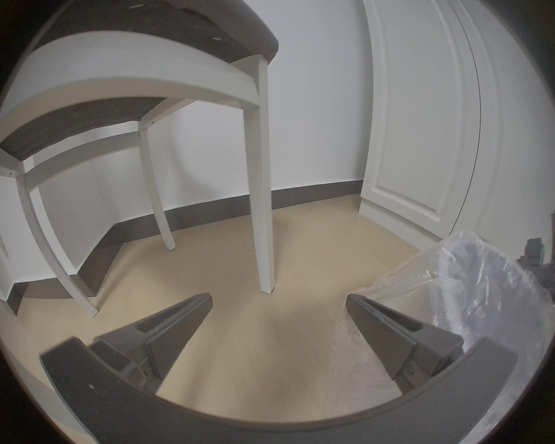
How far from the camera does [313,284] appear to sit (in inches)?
13.33

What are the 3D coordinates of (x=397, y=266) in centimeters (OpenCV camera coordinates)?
(36.8, 13.6, 36.6)

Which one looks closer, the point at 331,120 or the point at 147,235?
the point at 147,235

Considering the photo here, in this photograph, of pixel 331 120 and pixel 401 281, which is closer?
pixel 401 281

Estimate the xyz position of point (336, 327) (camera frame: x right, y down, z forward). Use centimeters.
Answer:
(11.6, 20.9, 24.2)

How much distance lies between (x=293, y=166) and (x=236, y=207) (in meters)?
0.313

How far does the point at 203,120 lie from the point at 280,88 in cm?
31.8

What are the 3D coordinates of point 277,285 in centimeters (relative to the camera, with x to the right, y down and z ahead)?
(0.1, 15.3, 33.9)

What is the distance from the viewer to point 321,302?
0.297m

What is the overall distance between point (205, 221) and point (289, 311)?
18.95 inches

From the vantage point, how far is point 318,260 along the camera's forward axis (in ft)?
1.343

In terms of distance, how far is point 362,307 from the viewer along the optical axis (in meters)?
0.067

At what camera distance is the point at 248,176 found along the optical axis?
0.655 ft

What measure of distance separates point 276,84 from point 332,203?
24.21 inches

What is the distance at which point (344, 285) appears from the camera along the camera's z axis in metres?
0.330

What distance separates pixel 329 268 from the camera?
383 mm

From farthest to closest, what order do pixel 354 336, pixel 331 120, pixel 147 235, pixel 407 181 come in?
pixel 331 120, pixel 147 235, pixel 407 181, pixel 354 336

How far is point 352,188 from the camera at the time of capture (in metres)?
0.867

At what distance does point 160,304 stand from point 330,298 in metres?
0.400

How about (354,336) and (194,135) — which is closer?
(354,336)

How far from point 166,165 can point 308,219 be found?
585mm

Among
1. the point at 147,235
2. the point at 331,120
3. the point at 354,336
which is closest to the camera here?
the point at 354,336

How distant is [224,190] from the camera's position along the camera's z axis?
565mm
